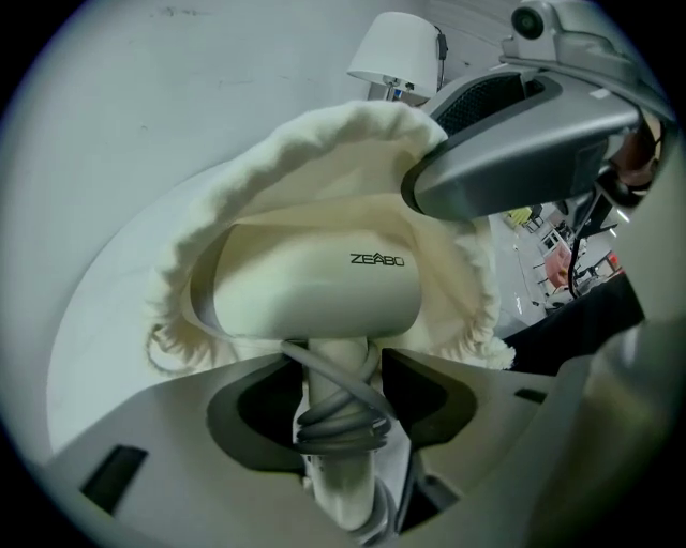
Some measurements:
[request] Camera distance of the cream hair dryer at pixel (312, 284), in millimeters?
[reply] 68 millimeters
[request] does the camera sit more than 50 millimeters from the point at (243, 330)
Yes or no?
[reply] yes
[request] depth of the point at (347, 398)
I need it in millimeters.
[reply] 62 millimeters
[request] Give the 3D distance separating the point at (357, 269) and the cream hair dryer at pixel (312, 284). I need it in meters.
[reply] 0.021 meters
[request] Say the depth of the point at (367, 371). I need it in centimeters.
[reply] 7.0 centimeters
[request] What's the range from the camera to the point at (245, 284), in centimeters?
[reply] 6.6 centimeters
